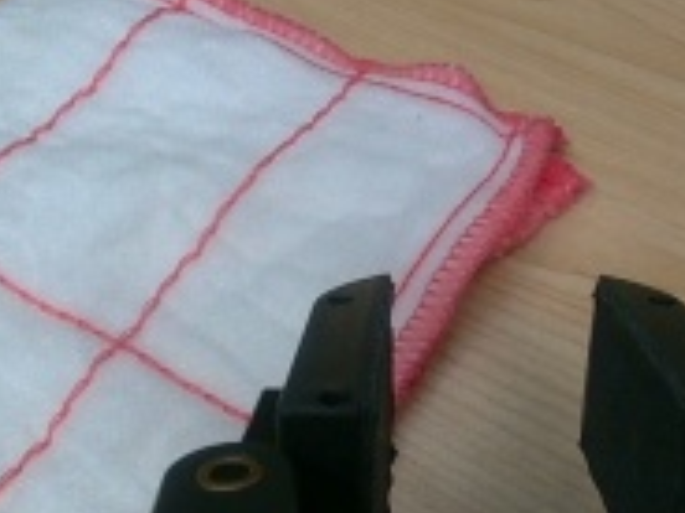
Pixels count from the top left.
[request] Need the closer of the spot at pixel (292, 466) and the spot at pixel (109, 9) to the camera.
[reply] the spot at pixel (292, 466)
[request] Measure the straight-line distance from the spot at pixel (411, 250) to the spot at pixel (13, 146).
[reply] 0.08 m
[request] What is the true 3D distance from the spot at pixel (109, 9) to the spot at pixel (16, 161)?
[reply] 0.04 m
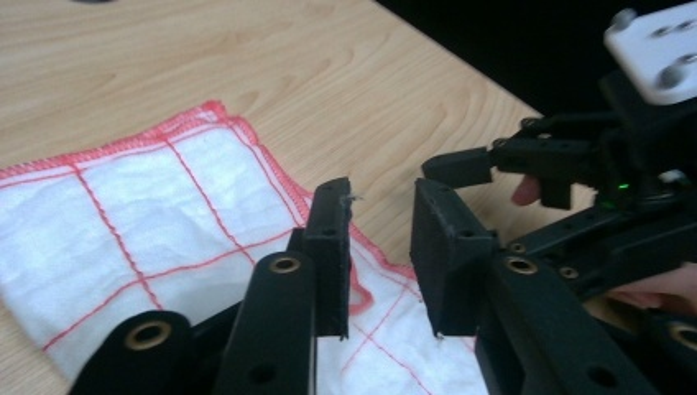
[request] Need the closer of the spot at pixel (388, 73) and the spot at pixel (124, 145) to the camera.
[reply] the spot at pixel (124, 145)
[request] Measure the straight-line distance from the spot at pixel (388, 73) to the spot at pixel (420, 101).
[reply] 0.04 m
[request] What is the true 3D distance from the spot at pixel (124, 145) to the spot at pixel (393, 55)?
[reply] 0.25 m
